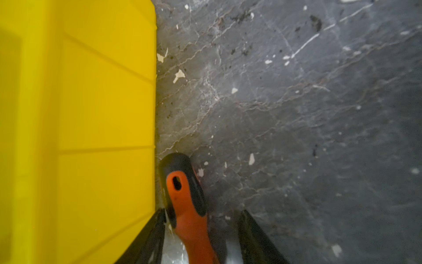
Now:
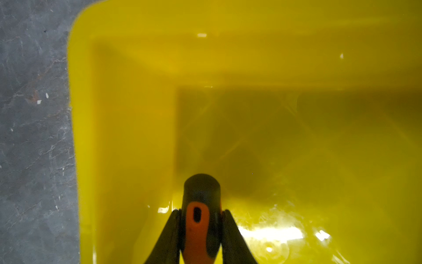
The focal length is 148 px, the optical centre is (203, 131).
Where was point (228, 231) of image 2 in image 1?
on the gripper
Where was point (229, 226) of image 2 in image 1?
on the gripper
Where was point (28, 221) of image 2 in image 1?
out of view
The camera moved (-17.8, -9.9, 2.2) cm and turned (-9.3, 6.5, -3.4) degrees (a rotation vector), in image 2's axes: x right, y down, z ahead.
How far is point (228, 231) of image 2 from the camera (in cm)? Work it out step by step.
Match in image 1: it moves with the camera, so can't triangulate
Depth ≈ 7.3 cm
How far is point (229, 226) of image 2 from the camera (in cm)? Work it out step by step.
Match in image 1: it moves with the camera, so can't triangulate
Depth ≈ 7.6 cm
